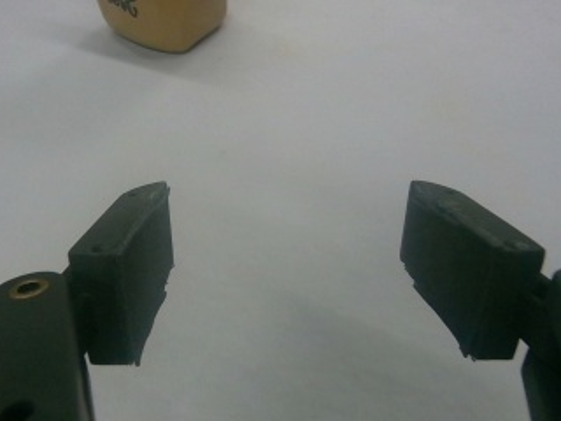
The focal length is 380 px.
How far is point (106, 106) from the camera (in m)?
0.22
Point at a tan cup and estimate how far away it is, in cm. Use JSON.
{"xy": [167, 25], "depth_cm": 22.9}
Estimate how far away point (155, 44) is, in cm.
24.3
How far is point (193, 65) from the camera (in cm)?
23.9
